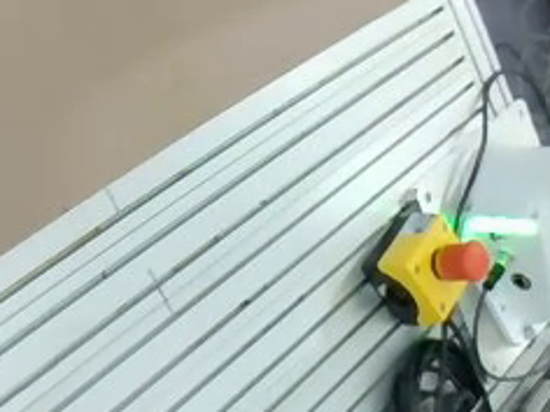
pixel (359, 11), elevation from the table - 0 cm
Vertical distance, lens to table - 41 cm
